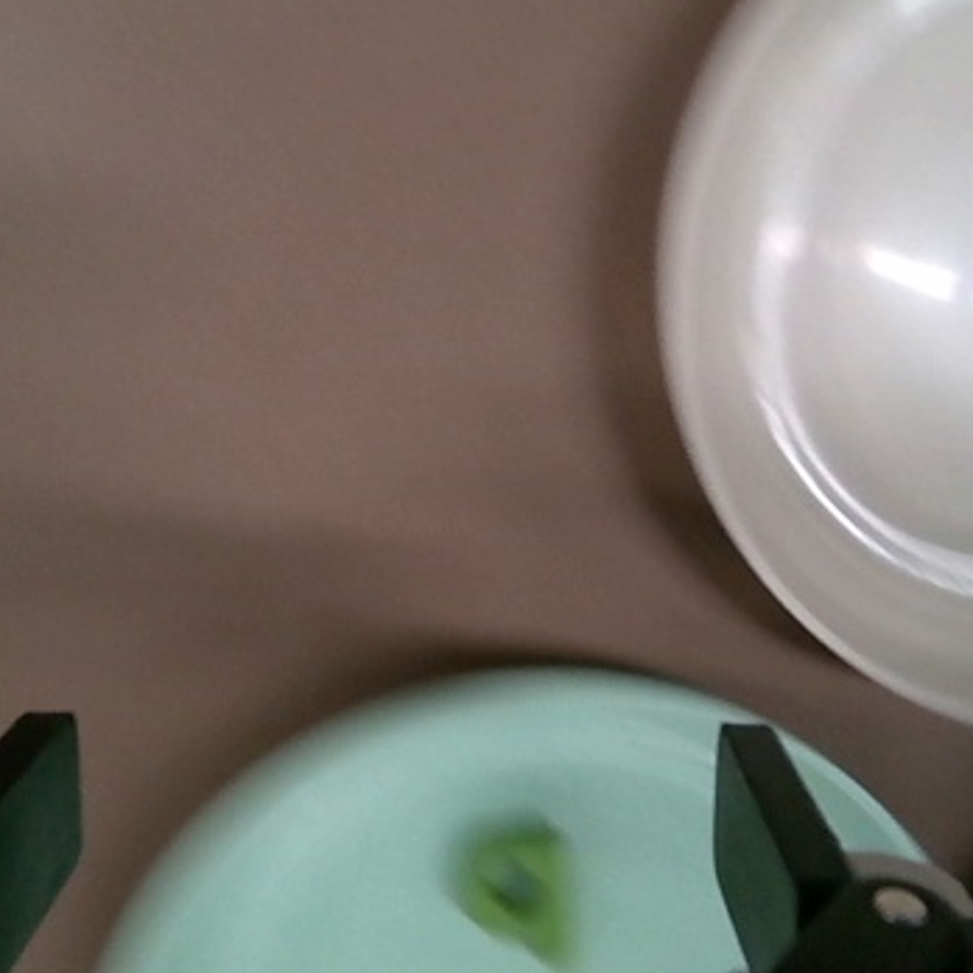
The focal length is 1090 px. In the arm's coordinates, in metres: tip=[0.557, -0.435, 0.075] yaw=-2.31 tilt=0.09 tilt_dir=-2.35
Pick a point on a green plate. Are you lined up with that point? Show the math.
Green plate: at (306, 904)
Where the gripper would land: (391, 609)
Gap right in the picture ~ -0.020 m
Gap up in the picture ~ -0.067 m
Picture right, in the arm's axes = (cos(yaw), sin(yaw)) = (cos(-2.31), sin(-2.31)) = (-0.674, -0.739)
Picture up, in the arm's axes = (-sin(yaw), cos(yaw)) = (0.739, -0.674)
Move = gap right * picture right + gap up * picture up = -0.020 * (-0.674, -0.739) + (-0.067) * (0.739, -0.674) = (-0.036, 0.060) m
Target = tip + move = (0.557, -0.435) + (-0.036, 0.060) = (0.521, -0.375) m
Length of the move = sqrt((-0.036)**2 + 0.060**2) = 0.070 m
Lined up (within 0.02 m)? 0.070 >= 0.02, so no
